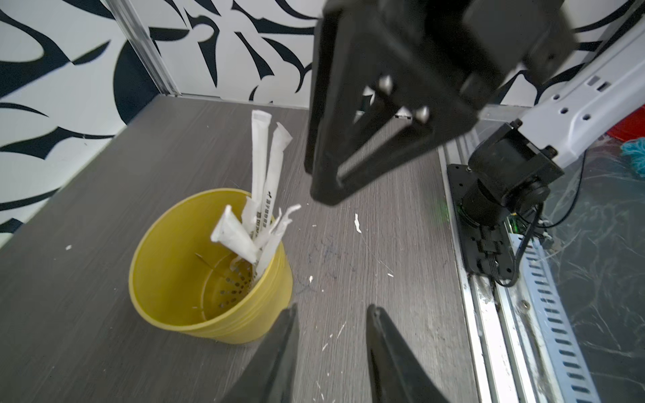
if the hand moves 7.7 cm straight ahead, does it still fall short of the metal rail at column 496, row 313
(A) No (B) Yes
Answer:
B
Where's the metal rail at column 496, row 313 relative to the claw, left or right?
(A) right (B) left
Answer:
A
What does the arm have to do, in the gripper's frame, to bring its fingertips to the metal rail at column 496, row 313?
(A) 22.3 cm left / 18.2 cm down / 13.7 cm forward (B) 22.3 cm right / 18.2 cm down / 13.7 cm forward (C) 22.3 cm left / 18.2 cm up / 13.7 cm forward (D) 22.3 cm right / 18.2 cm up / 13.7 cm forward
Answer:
B
